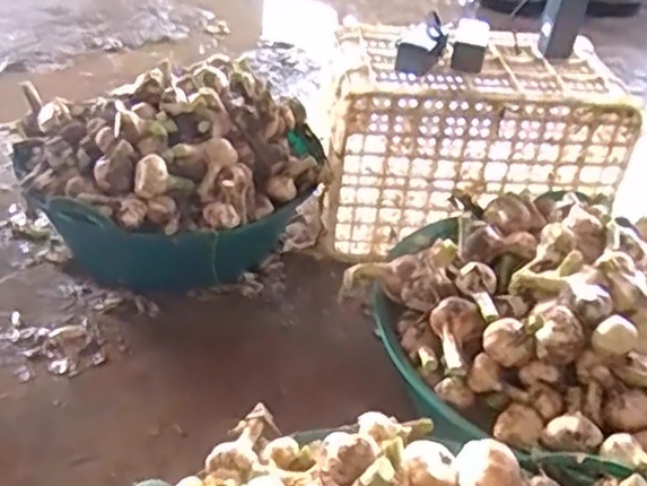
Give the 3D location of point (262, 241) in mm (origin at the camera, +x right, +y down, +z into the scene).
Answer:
(-98, -3, 1171)

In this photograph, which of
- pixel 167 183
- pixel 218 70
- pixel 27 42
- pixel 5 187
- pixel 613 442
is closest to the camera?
pixel 613 442

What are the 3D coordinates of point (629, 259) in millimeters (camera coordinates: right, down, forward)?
(380, 21, 921)

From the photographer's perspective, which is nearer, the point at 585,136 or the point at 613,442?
the point at 613,442

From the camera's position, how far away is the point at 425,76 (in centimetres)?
120.5

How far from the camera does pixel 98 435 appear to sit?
99.8 cm

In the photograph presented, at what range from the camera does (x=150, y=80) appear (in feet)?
4.00

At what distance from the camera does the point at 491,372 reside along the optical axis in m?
0.85

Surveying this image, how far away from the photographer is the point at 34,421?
3.291 ft

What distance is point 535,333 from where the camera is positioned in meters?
0.83

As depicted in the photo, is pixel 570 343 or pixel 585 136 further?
pixel 585 136

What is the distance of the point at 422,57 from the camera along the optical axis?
1.25 metres

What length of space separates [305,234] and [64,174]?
0.44m

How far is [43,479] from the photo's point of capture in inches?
36.79

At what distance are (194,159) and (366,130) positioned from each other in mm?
283

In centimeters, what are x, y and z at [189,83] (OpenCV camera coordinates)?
(-23.1, -27.4, 125.6)

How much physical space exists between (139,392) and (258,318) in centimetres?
24.0

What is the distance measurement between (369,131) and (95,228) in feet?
1.52

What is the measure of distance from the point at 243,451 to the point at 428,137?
0.67 m

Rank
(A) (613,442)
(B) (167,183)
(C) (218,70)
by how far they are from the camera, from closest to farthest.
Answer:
(A) (613,442), (B) (167,183), (C) (218,70)

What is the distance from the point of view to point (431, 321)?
90.9 centimetres

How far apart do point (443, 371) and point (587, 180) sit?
579mm
